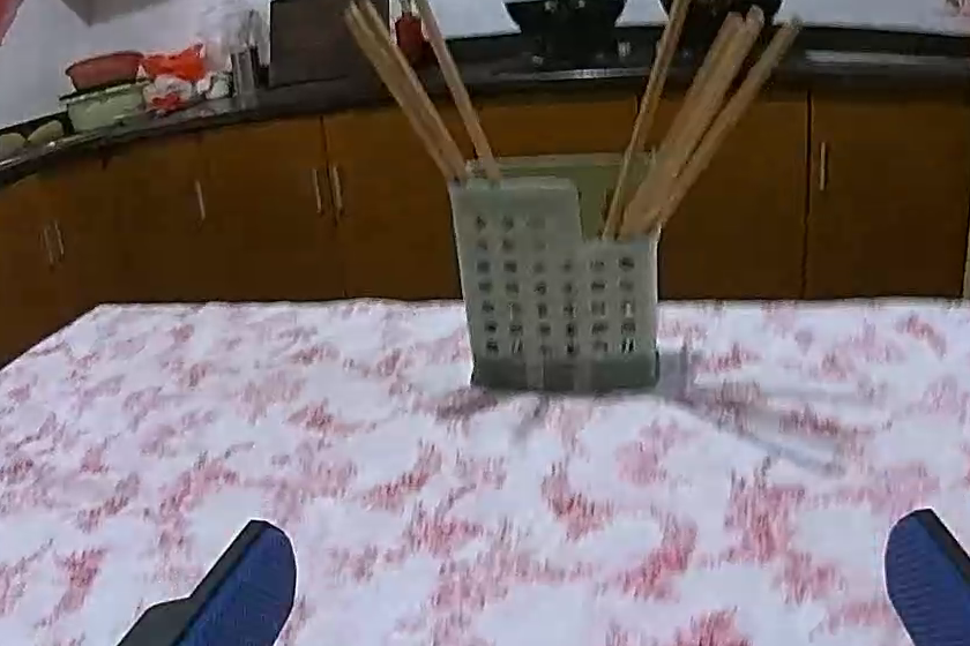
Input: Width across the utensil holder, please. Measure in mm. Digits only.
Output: 126
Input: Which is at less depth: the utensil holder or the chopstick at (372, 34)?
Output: chopstick
